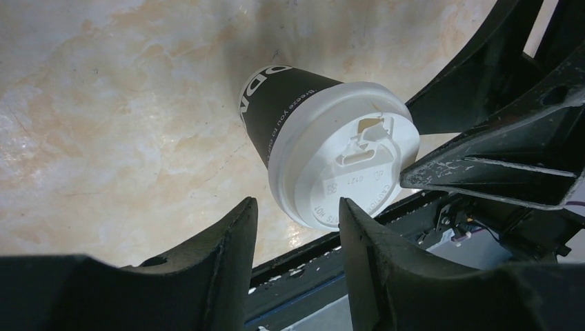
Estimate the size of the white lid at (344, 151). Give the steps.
True size: about 8.5 cm
Endpoints: (309, 226), (377, 84)
Apparent size = sqrt((377 - 309)^2 + (226 - 84)^2) = 157 px
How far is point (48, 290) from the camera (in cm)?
3.1
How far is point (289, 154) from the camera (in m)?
0.147
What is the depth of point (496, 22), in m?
0.167
